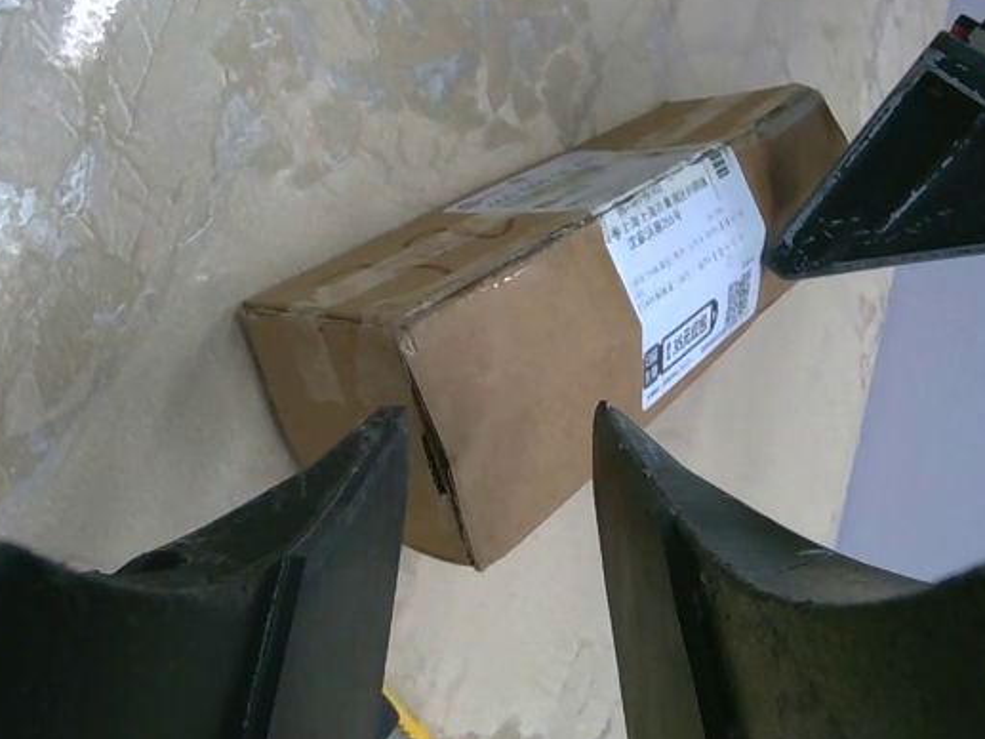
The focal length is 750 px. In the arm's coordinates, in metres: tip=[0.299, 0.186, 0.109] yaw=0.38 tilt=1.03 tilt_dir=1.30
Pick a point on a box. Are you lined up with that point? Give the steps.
Box: at (597, 275)
Going straight down, the gripper lands at: (361, 390)
Gap right in the image: about 0.057 m
Gap up in the image: about 0.027 m
Image right, in the arm's axes = (cos(yaw), sin(yaw)) = (cos(0.38), sin(0.38)) = (0.929, 0.371)
Image up, in the arm's axes = (-sin(yaw), cos(yaw)) = (-0.371, 0.929)
Move = gap right * image right + gap up * image up = 0.057 * (0.929, 0.371) + 0.027 * (-0.371, 0.929) = (0.043, 0.046) m
Goal = tip + move = (0.299, 0.186) + (0.043, 0.046) = (0.342, 0.232) m
Length of the move = sqrt(0.043^2 + 0.046^2) = 0.063 m
Lined up (within 0.02 m)? 0.063 >= 0.02, so no
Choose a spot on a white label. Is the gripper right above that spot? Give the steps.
White label: at (686, 237)
Going straight down, the gripper lands at: (361, 390)
Gap right in the image: about 0.099 m
Gap up in the image: about 0.037 m
Image right, in the arm's axes = (cos(yaw), sin(yaw)) = (cos(0.38), sin(0.38)) = (0.929, 0.371)
Image up, in the arm's axes = (-sin(yaw), cos(yaw)) = (-0.371, 0.929)
Move = gap right * image right + gap up * image up = 0.099 * (0.929, 0.371) + 0.037 * (-0.371, 0.929) = (0.078, 0.071) m
Goal = tip + move = (0.299, 0.186) + (0.078, 0.071) = (0.377, 0.257) m
Length of the move = sqrt(0.078^2 + 0.071^2) = 0.105 m
Lined up (within 0.02 m)? 0.105 >= 0.02, so no
